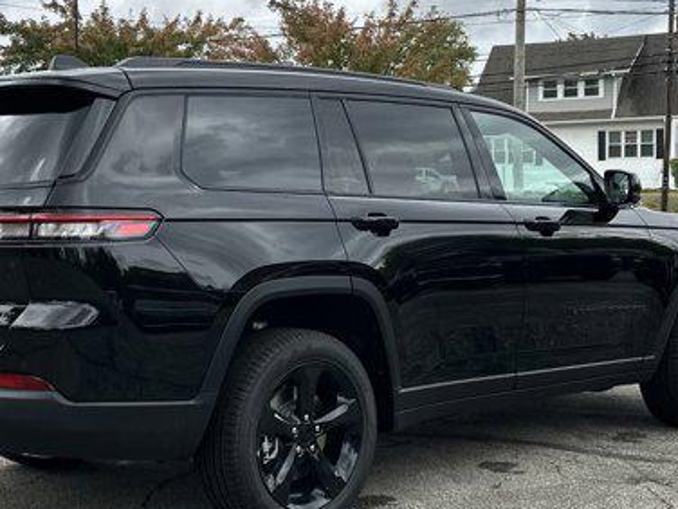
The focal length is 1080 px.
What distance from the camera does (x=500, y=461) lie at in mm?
5384

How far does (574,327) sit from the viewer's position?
528cm

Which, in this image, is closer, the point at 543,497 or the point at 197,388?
the point at 197,388

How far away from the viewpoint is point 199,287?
3.79 meters

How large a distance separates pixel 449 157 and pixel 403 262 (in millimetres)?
737

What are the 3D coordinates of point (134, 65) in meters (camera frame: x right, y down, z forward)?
(-0.78, -0.72, 4.08)

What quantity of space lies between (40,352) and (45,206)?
49 centimetres

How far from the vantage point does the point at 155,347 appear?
3724mm

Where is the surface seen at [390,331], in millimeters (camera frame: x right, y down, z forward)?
(209, 313, 4413)

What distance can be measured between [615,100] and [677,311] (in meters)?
49.7

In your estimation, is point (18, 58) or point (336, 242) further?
point (18, 58)

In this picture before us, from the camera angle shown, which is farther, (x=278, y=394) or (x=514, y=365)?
(x=514, y=365)

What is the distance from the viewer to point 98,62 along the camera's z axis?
33796 millimetres

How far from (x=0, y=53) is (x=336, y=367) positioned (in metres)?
34.0

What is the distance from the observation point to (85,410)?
3.63 meters

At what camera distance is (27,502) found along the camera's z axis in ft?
15.2

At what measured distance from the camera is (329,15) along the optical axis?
34154 millimetres

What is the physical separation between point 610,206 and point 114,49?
3174 centimetres

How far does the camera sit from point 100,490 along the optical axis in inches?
192

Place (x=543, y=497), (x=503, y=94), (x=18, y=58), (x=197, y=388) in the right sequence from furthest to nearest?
(x=503, y=94) → (x=18, y=58) → (x=543, y=497) → (x=197, y=388)

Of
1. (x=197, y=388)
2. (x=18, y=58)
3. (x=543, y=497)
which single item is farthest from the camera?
(x=18, y=58)

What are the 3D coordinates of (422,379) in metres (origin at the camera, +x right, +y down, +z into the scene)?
(0.35, 0.53, 4.59)

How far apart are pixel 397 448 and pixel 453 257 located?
4.62 ft
